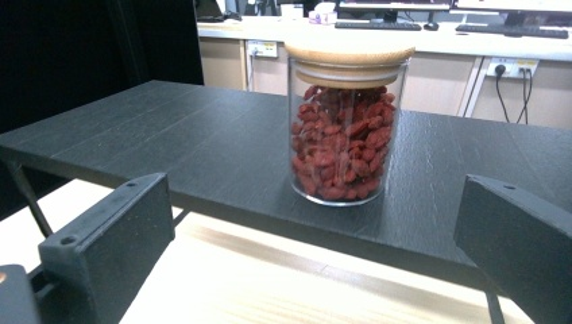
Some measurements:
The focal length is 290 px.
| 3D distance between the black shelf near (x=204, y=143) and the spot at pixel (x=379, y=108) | 14.3cm |
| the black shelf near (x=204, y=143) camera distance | 23.8cm |
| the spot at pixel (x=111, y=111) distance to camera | 29.9cm |
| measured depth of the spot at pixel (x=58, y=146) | 23.2cm |
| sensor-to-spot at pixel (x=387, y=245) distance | 14.7cm |
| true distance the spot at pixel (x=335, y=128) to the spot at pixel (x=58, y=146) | 22.1cm |
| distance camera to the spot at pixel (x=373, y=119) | 15.3cm |
